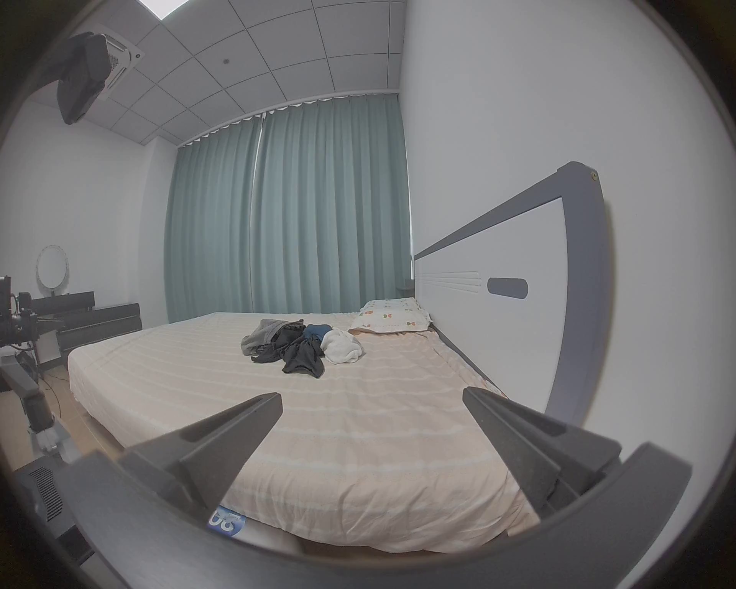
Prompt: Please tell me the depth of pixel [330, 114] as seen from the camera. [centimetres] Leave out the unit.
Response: 178.7

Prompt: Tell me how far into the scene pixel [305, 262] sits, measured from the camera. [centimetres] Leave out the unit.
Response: 194.8

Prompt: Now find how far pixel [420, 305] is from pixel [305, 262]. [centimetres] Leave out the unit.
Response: 123.0

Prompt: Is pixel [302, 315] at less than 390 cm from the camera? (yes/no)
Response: yes

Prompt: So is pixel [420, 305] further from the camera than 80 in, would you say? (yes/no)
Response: no

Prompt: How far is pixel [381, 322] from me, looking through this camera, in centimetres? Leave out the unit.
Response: 102.0

